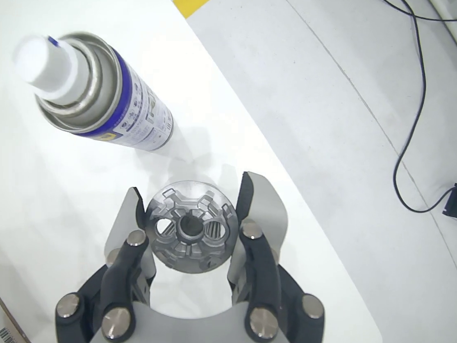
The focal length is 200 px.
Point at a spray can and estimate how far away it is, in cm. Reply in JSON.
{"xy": [107, 93], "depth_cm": 7.9}
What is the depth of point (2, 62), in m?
0.190
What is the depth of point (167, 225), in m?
0.103
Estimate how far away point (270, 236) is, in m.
0.088
